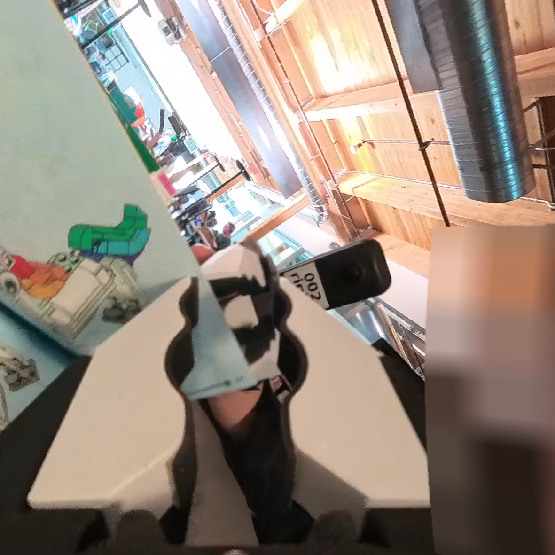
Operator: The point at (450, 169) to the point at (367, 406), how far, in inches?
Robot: Approximately 189.5in.
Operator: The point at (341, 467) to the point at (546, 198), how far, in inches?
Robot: Approximately 166.7in.
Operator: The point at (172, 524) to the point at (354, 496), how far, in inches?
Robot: Approximately 6.7in.
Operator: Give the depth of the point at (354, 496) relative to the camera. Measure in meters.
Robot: Approximately 0.062m.
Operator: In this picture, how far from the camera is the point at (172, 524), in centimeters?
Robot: Approximately 18.4cm.
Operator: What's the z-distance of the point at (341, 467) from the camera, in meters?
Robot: Approximately 0.066m.
